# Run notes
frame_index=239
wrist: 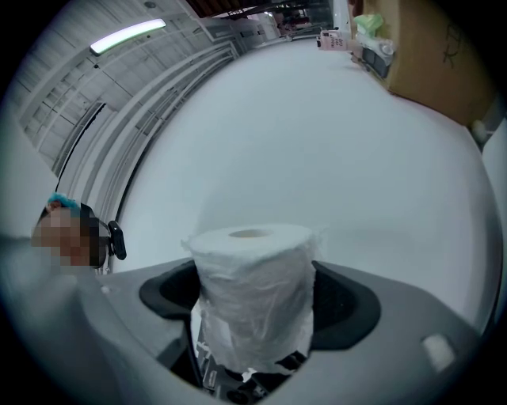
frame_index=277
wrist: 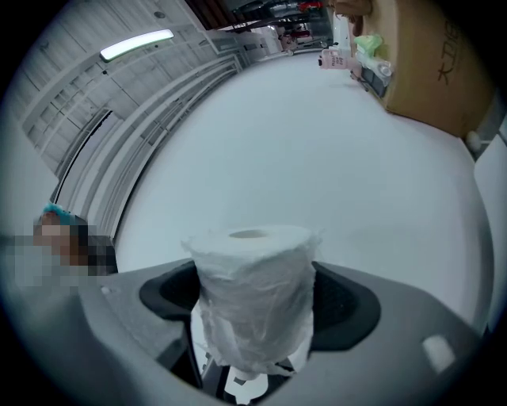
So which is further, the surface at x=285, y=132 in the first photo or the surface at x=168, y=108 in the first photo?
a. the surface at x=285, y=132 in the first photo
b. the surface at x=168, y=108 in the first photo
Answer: b
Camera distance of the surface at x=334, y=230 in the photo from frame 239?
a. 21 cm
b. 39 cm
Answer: a
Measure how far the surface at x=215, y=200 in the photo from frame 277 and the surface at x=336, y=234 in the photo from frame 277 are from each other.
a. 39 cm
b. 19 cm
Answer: a
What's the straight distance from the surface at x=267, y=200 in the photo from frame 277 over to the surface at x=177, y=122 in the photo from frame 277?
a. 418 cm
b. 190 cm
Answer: b
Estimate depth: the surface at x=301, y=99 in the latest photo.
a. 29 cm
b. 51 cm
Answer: b
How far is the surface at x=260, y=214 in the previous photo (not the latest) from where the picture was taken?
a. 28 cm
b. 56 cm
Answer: a
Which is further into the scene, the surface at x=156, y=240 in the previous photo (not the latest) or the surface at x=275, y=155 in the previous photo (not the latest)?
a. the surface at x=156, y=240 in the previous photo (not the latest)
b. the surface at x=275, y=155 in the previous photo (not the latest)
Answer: a
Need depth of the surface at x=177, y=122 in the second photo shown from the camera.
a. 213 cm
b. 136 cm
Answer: b
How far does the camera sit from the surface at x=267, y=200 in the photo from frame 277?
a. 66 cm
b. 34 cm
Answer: b
